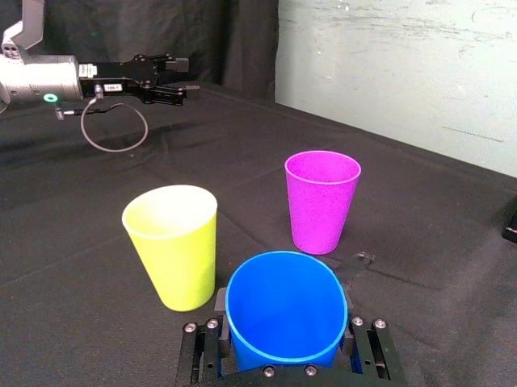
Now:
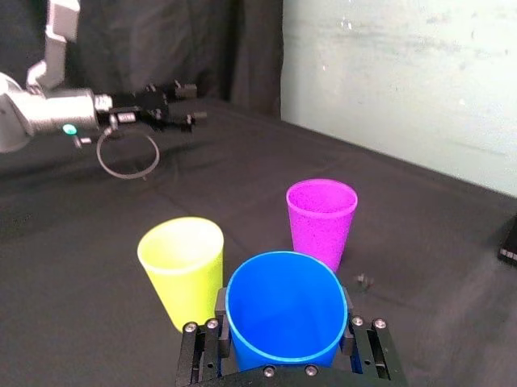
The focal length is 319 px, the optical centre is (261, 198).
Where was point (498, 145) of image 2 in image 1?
[496, 131]
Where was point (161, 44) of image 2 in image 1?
[151, 22]
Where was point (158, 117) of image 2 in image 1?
[147, 87]
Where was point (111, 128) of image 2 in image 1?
[96, 98]
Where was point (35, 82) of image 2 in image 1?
[12, 43]
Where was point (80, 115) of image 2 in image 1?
[62, 83]
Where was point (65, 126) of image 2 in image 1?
[45, 95]
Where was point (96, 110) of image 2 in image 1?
[80, 78]
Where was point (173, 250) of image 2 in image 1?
[161, 219]
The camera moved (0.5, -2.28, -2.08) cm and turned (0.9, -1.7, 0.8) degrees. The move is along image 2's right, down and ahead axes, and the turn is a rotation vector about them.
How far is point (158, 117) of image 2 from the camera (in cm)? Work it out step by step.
Same point in image 1: (147, 87)
Lens distortion: small
Corrected for the turn = (147, 87) rotated by (-0.9, 1.7, -0.8) degrees = (157, 95)
Disparity in y = 95 − 117 = -22 px
Pixels from centre = 95 − 198 = -103 px
Depth = (focal length × move down − pixels from centre × move ahead) / disparity = (319 × (-2.28) − (-103) × (-2.08)) / (-22) = (-727.32 − 214.24) / (-22) = -941.56 / (-22) = 42.8 cm
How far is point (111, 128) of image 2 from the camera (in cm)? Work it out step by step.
Same point in image 1: (96, 98)
Lens distortion: small
Corrected for the turn = (96, 98) rotated by (-0.9, 1.7, -0.8) degrees = (107, 107)
Disparity in y = 107 − 128 = -21 px
Pixels from centre = 107 − 198 = -91 px
Depth = (focal length × move down − pixels from centre × move ahead) / disparity = (319 × (-2.28) − (-91) × (-2.08)) / (-21) = (-727.32 − 189.28) / (-21) = -916.6 / (-21) = 43.6 cm
